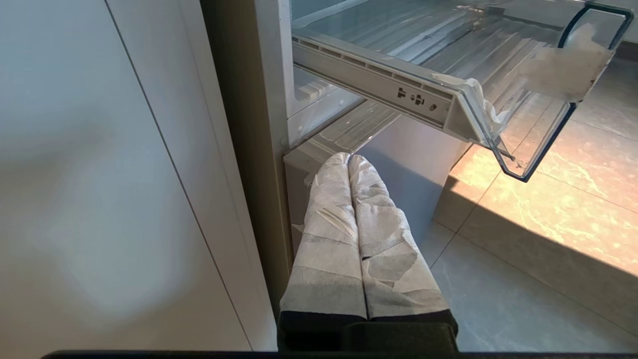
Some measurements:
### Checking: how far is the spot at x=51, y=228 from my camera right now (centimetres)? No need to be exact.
About 25 cm.

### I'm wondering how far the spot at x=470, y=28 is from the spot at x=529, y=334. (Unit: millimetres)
About 944 mm.

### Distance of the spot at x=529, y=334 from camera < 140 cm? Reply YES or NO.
YES.

